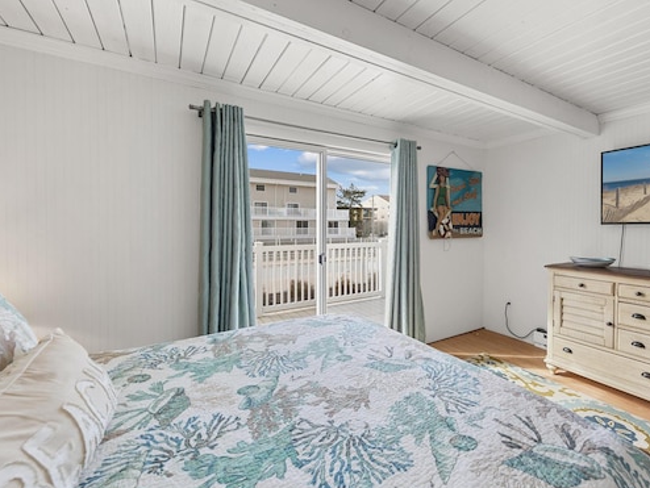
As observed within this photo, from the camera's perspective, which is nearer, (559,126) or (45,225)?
(45,225)

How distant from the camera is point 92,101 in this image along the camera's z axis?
2.17m

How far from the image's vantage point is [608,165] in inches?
107

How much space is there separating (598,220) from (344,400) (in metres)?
3.21

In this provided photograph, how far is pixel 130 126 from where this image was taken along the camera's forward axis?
227cm

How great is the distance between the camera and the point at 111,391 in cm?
113

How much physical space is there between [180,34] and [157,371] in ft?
5.89

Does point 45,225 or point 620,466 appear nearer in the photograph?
point 620,466

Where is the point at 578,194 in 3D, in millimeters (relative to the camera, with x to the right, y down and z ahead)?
(2581, -511, 3023)

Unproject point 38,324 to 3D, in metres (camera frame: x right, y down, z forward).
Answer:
(-1.70, 0.47, 2.12)

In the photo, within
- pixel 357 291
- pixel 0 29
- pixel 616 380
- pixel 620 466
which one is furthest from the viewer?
pixel 357 291

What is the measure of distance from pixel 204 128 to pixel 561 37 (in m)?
2.37

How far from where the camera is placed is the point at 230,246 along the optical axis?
97.7 inches

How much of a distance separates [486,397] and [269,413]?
0.74 m

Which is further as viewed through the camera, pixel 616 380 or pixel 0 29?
pixel 616 380

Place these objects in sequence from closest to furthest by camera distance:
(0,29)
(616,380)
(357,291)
1. (0,29)
2. (616,380)
3. (357,291)

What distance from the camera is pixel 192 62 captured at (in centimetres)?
221

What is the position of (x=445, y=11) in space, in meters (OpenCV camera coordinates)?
(0.62, -1.19, 1.55)

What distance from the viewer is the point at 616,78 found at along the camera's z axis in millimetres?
2119

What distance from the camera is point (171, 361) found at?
4.96ft

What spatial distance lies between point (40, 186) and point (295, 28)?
5.90 ft

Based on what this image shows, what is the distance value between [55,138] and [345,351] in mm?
2155

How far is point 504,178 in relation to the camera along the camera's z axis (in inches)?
147
